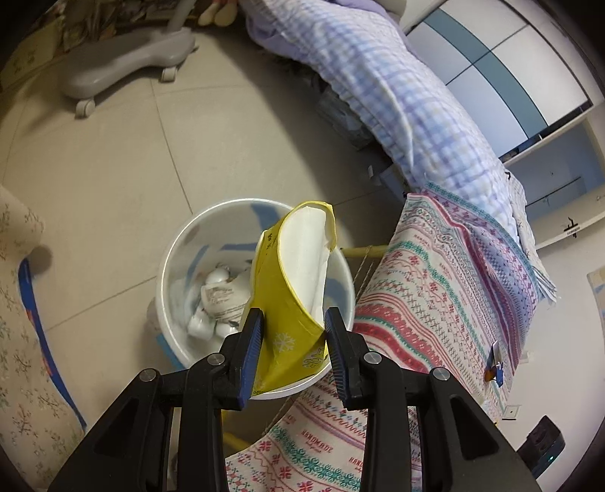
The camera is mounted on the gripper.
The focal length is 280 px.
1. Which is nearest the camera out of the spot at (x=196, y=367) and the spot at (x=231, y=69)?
the spot at (x=196, y=367)
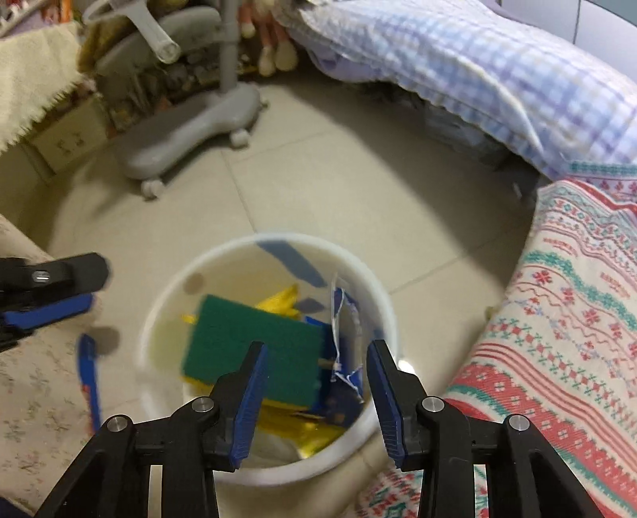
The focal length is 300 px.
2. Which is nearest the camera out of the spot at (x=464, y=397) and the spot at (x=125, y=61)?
the spot at (x=464, y=397)
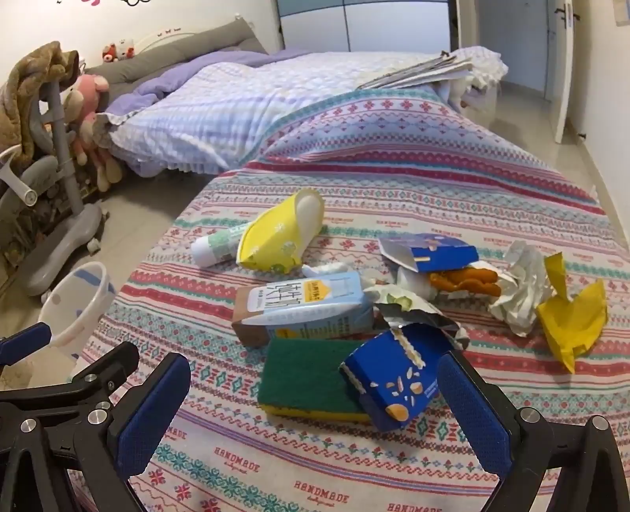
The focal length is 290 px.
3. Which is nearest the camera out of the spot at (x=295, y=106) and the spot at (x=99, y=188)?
the spot at (x=295, y=106)
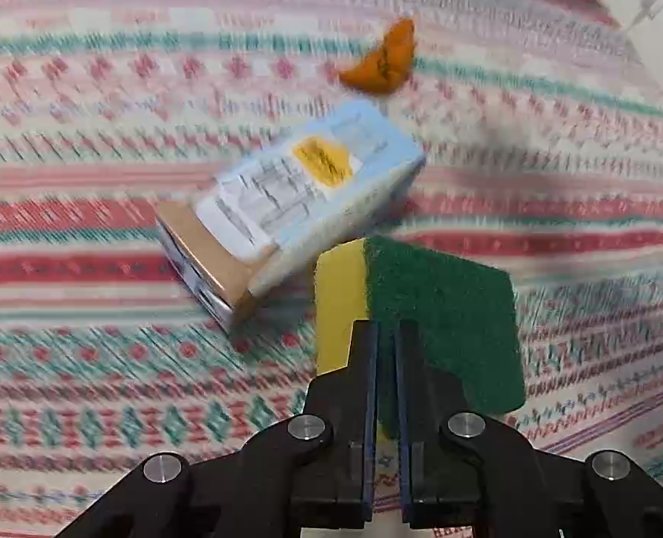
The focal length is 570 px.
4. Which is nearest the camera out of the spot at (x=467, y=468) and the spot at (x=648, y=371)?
the spot at (x=467, y=468)
